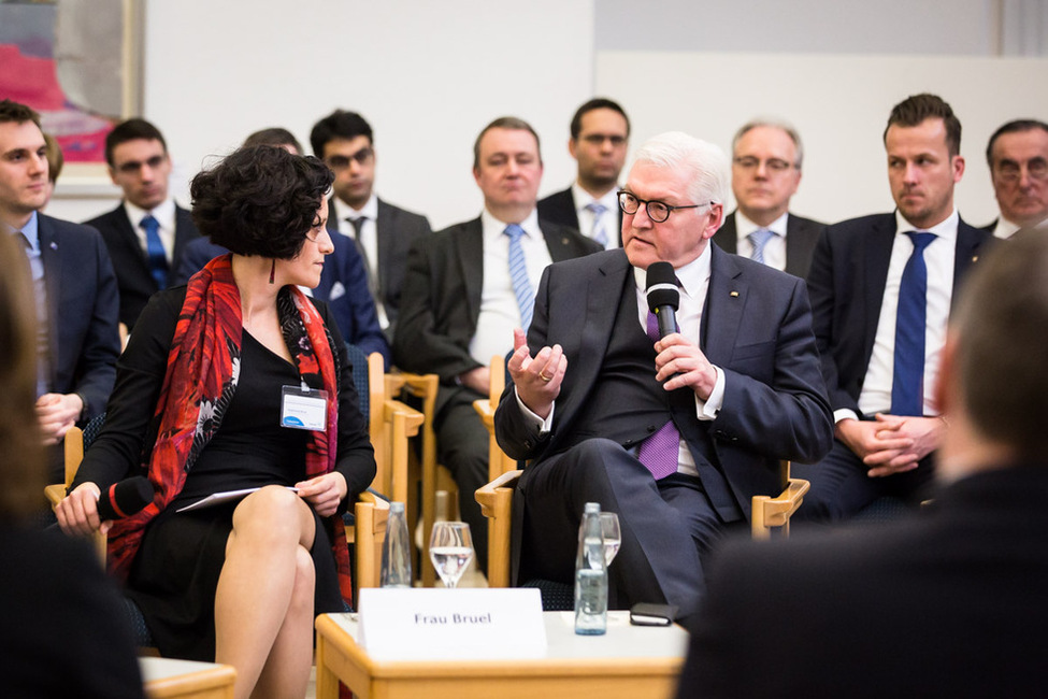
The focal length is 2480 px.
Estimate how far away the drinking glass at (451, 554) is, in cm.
478.9
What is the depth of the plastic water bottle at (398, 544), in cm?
473.0
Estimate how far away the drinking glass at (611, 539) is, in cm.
475.0
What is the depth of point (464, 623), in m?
4.18
